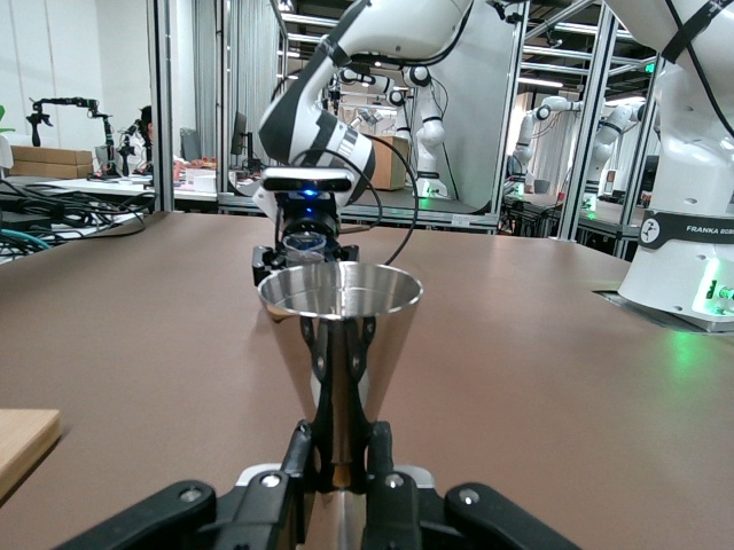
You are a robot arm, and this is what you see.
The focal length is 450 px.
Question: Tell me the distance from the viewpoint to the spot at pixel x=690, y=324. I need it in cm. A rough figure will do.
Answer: 63 cm

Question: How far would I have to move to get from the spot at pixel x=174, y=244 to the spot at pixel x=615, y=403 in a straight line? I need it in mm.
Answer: 778 mm

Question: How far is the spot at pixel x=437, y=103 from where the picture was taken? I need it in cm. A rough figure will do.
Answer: 239 cm

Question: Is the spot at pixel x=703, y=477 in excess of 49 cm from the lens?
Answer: no

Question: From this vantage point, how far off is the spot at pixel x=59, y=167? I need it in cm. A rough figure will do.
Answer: 208 cm

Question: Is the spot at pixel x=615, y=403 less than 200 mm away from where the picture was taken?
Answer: no

